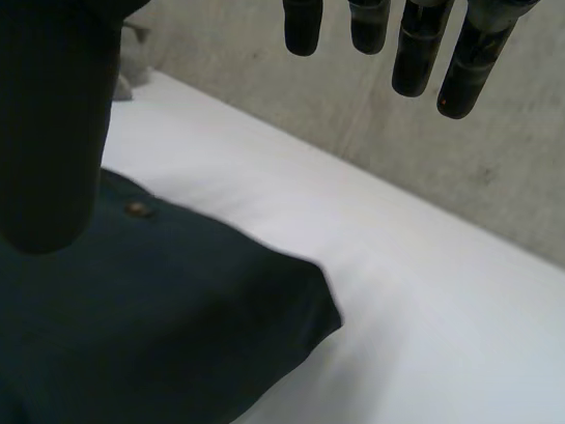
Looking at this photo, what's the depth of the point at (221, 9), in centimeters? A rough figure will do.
Approx. 71 centimeters
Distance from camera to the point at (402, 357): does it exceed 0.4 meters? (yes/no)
No
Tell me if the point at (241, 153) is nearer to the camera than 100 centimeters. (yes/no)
Yes
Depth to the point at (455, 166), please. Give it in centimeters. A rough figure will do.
Approx. 59 centimeters
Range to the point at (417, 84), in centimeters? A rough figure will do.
Approx. 15 centimeters
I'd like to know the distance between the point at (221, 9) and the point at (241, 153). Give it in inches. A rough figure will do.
Approx. 13 inches
